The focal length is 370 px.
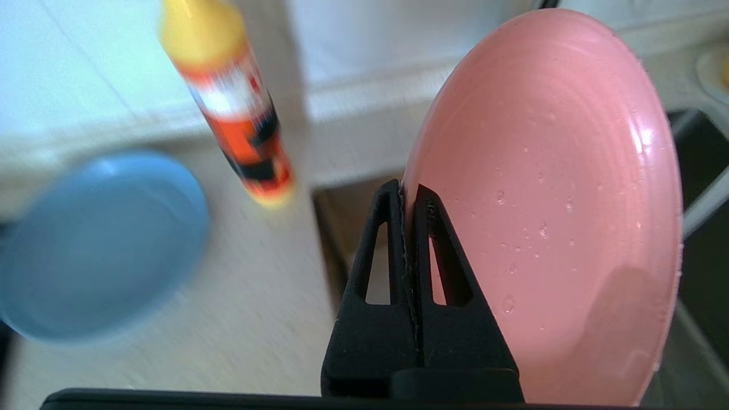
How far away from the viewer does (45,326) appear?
329 millimetres

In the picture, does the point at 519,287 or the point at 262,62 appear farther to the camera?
the point at 262,62

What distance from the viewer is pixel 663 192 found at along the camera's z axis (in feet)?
0.67

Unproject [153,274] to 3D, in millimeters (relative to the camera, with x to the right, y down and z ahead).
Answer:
(-208, 68, 366)

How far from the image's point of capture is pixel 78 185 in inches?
16.01

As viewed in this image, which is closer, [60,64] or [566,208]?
[566,208]

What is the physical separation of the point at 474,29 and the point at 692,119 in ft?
1.06

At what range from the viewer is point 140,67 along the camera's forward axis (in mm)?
368

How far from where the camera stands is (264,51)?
0.39 meters

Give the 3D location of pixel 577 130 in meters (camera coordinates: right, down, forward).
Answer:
(0.109, -0.039, 0.192)

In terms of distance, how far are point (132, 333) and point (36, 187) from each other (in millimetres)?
226

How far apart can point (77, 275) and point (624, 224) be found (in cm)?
46.3

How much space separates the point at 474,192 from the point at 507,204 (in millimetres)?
24

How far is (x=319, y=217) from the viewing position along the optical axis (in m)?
0.41

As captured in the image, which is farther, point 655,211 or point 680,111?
point 680,111

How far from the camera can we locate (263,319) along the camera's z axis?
34.8 cm

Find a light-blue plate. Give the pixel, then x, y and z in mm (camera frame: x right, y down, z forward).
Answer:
[97, 245], at (-279, 41, 387)

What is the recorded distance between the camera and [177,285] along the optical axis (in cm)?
34.9

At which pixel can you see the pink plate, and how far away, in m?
[541,199], 0.192 m
